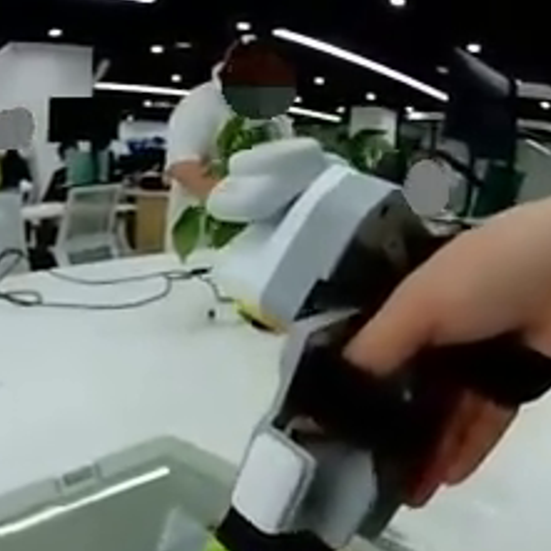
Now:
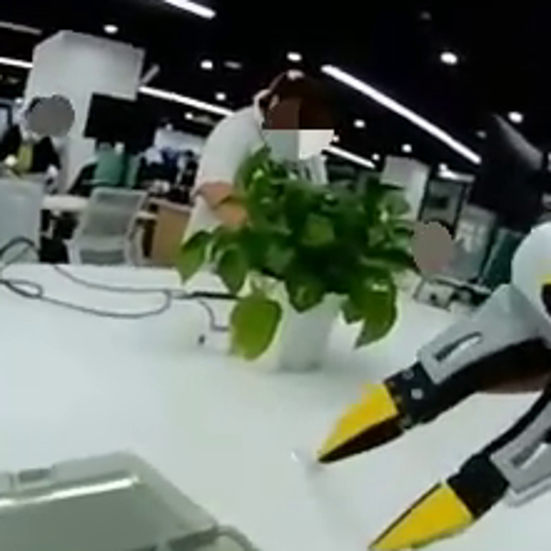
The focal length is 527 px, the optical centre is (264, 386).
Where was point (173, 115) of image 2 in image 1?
[132, 106]
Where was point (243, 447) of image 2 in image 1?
hidden
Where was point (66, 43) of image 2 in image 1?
[13, 55]
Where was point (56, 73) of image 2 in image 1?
[8, 86]
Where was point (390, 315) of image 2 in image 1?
hidden
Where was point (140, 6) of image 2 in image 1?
[81, 4]
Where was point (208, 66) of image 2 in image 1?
[158, 50]
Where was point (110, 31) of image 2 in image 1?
[55, 34]
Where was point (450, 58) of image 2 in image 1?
[398, 1]
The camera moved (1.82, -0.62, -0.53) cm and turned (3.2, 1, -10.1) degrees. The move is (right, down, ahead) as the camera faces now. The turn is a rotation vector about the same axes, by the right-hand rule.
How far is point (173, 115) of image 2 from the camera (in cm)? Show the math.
Same point in image 1: (132, 106)
Lens distortion: too large to triangulate
Depth by eye ~ 540.8 cm
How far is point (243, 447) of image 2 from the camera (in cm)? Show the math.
Same point in image 1: hidden, so can't triangulate
Depth by eye ~ 51.5 cm
